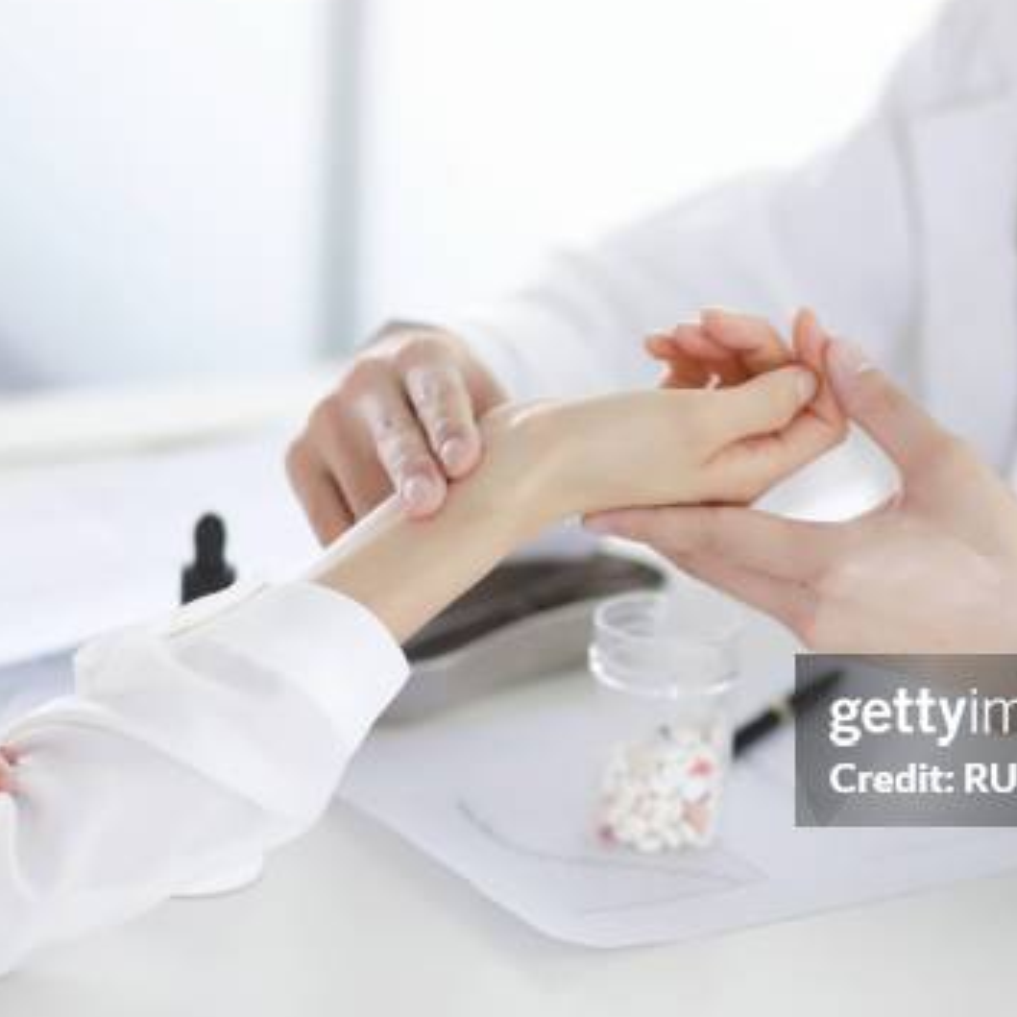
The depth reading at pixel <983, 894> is 1088 mm.
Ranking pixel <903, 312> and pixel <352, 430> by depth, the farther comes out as pixel <903, 312>.
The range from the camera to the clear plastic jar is 1128 mm.
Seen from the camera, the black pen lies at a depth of 1200 mm.
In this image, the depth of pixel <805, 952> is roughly 1046 mm.
